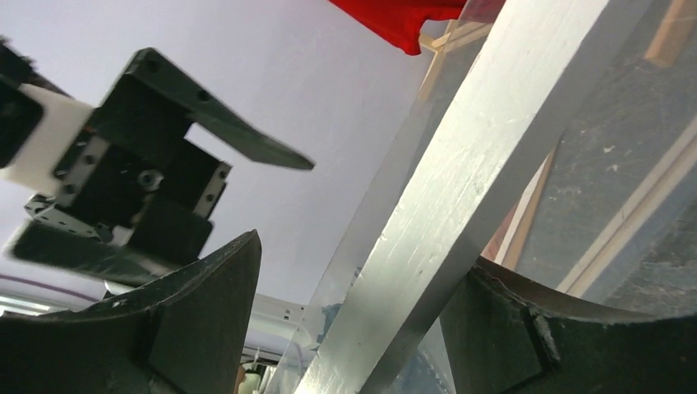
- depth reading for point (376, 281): 0.109 m.
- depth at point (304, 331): 0.571 m.
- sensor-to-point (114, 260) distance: 0.194 m.
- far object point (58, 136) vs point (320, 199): Point (320, 199).
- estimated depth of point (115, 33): 0.760 m.
